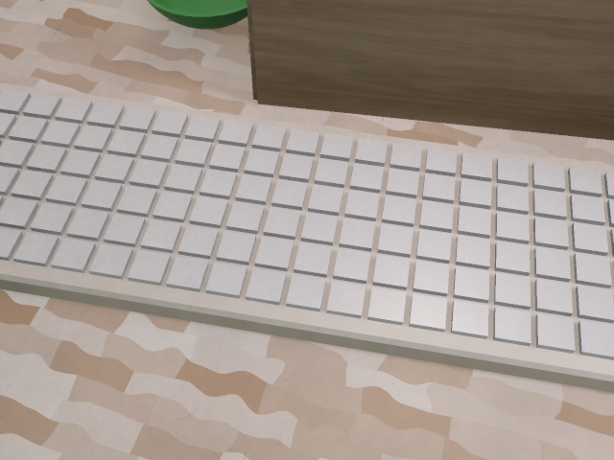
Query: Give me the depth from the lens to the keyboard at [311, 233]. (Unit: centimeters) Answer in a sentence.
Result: The photo places the keyboard at [311, 233] at a depth of 33.6 cm.
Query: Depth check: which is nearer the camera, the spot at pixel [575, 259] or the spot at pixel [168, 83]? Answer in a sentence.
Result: Comparing the spot at pixel [575, 259] with the spot at pixel [168, 83], the nearer to the camera is the spot at pixel [575, 259].
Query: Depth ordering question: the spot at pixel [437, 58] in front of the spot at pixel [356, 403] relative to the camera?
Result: No.
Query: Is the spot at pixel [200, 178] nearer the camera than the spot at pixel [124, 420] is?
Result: No.
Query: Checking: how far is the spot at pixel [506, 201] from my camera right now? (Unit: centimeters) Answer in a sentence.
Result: In this image, the depth of the spot at pixel [506, 201] is roughly 35.0 cm.
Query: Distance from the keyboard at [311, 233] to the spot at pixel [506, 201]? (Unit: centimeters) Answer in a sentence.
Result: From the spot at pixel [506, 201] to the keyboard at [311, 233] it is 10.3 cm.
